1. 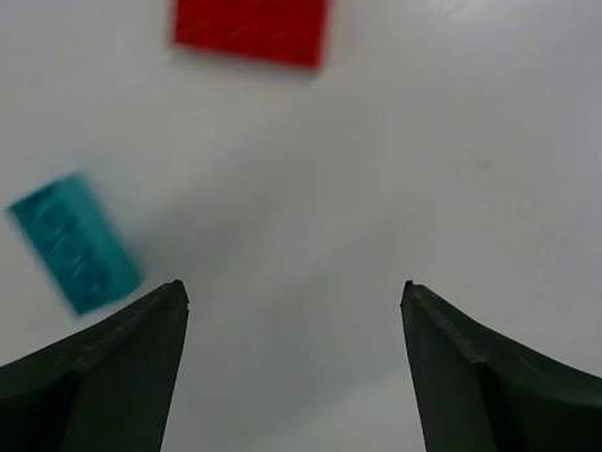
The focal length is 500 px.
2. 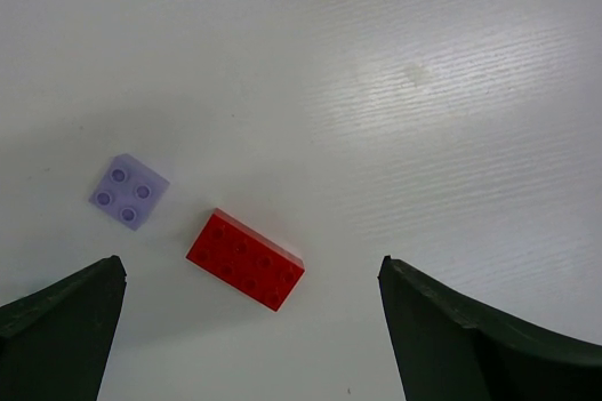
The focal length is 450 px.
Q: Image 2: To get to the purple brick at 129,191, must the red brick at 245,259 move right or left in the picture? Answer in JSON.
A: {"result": "left"}
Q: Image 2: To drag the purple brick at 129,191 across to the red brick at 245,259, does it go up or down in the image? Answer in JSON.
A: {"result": "down"}
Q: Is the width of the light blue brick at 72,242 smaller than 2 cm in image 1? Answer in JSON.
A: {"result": false}
